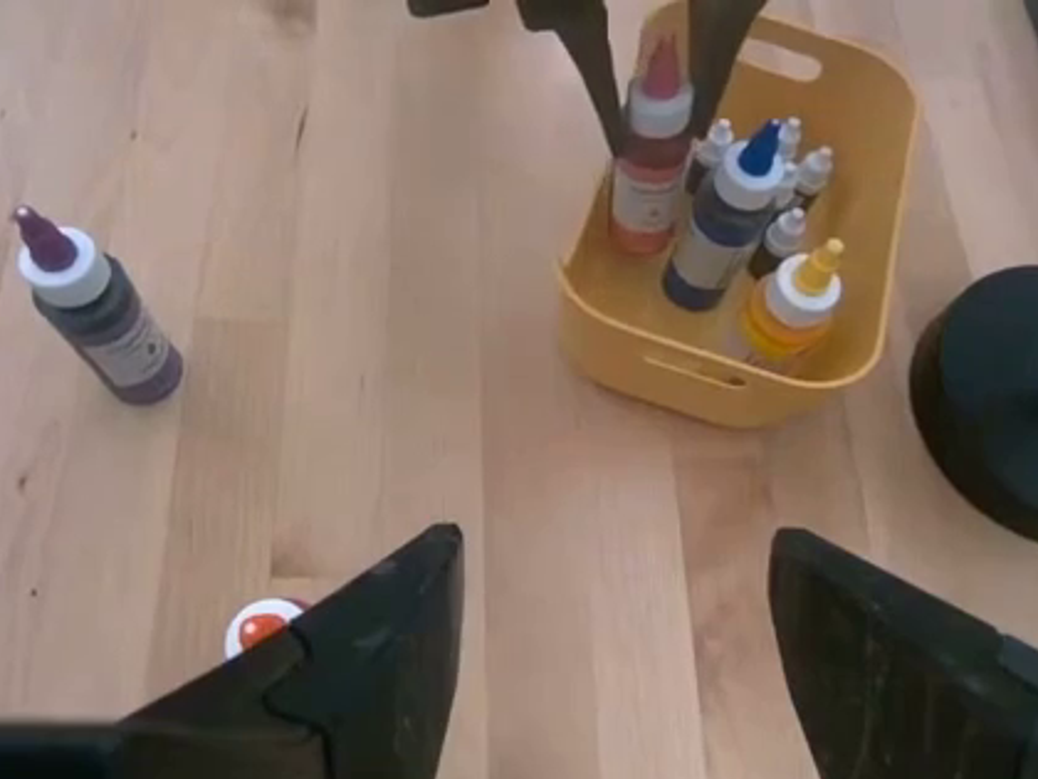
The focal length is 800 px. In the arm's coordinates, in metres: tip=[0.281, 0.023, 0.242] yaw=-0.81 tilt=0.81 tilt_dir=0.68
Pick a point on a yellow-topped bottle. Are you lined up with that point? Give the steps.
Yellow-topped bottle: at (787, 312)
Where the gripper would land if lowered straight down: (519, 745)
Gap right in the image ~ 0.101 m
Gap up in the image ~ 0.158 m
Image right, in the arm's axes = (cos(yaw), sin(yaw)) = (cos(-0.81), sin(-0.81)) = (0.689, -0.724)
Image up, in the arm's axes = (-sin(yaw), cos(yaw)) = (0.724, 0.689)
Move = gap right * image right + gap up * image up = 0.101 * (0.689, -0.724) + 0.158 * (0.724, 0.689) = (0.184, 0.036) m
Goal = tip + move = (0.281, 0.023) + (0.184, 0.036) = (0.465, 0.059) m
Distance to move = sqrt(0.184**2 + 0.036**2) = 0.187 m
Lined up (within 0.02 m)? 0.187 >= 0.02, so no
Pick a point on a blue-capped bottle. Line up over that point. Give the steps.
Blue-capped bottle: at (732, 208)
Where the gripper would land if lowered straight down: (519, 745)
Gap right in the image ~ 0.085 m
Gap up in the image ~ 0.214 m
Image right, in the arm's axes = (cos(yaw), sin(yaw)) = (cos(-0.81), sin(-0.81)) = (0.689, -0.724)
Image up, in the arm's axes = (-sin(yaw), cos(yaw)) = (0.724, 0.689)
Move = gap right * image right + gap up * image up = 0.085 * (0.689, -0.724) + 0.214 * (0.724, 0.689) = (0.214, 0.086) m
Goal = tip + move = (0.281, 0.023) + (0.214, 0.086) = (0.495, 0.109) m
Distance to move = sqrt(0.214**2 + 0.086**2) = 0.231 m
Lined up before moving (within 0.02 m)? 0.231 >= 0.02, so no
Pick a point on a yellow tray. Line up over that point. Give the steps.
Yellow tray: at (643, 344)
Where the gripper would land if lowered straight down: (519, 745)
Gap right in the image ~ 0.046 m
Gap up in the image ~ 0.154 m
Image right, in the arm's axes = (cos(yaw), sin(yaw)) = (cos(-0.81), sin(-0.81)) = (0.689, -0.724)
Image up, in the arm's axes = (-sin(yaw), cos(yaw)) = (0.724, 0.689)
Move = gap right * image right + gap up * image up = 0.046 * (0.689, -0.724) + 0.154 * (0.724, 0.689) = (0.143, 0.073) m
Goal = tip + move = (0.281, 0.023) + (0.143, 0.073) = (0.424, 0.096) m
Distance to move = sqrt(0.143**2 + 0.073**2) = 0.161 m
Lined up before moving (within 0.02 m)? 0.161 >= 0.02, so no
